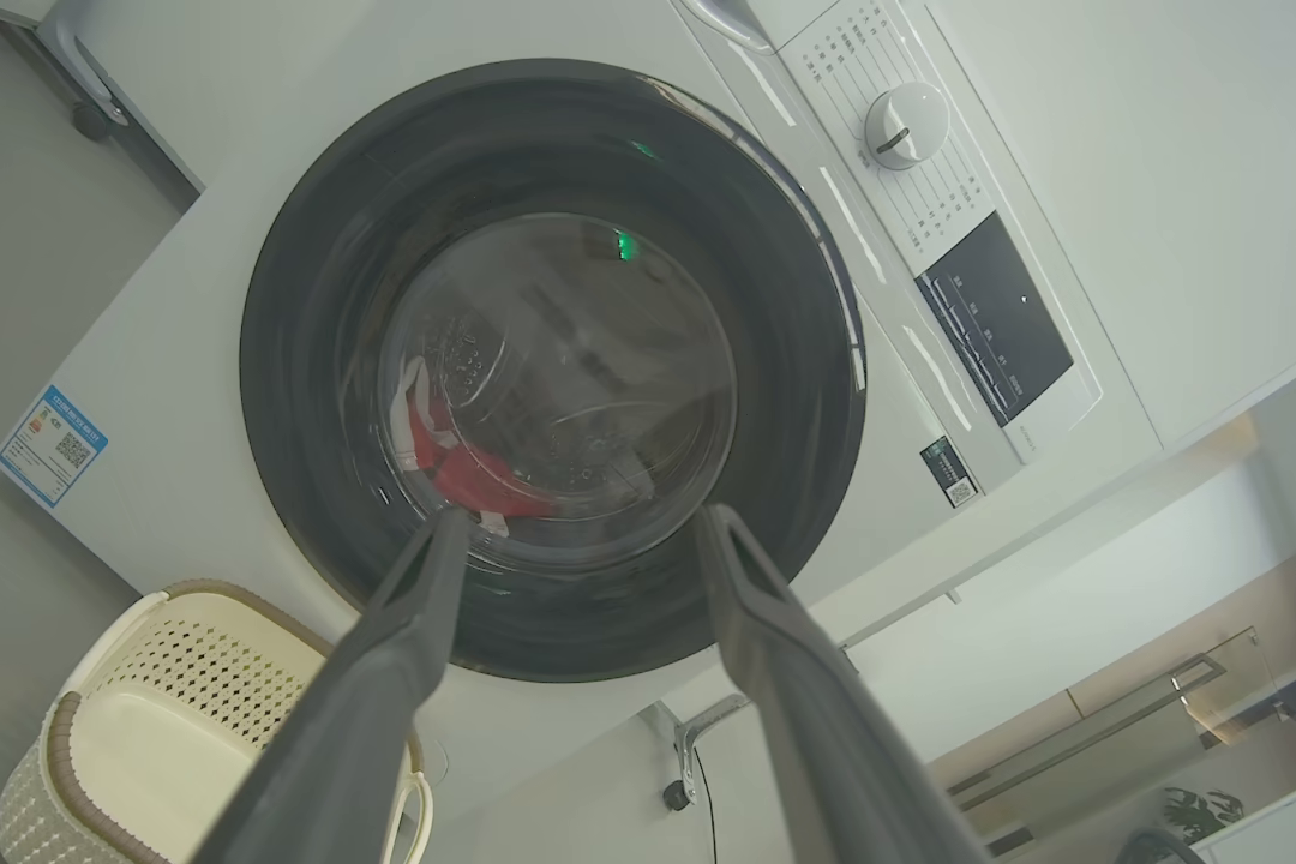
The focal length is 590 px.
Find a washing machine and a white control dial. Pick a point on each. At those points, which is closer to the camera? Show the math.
Washing machine: pixel (598, 277), depth: about 38.7 cm
White control dial: pixel (907, 115), depth: about 32.0 cm
Depths: 32.0 < 38.7
Closer to the camera: white control dial
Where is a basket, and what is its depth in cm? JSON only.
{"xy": [187, 682], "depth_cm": 42.4}
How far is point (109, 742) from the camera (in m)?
0.41
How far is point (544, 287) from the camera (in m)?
0.39
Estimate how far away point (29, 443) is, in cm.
38.0
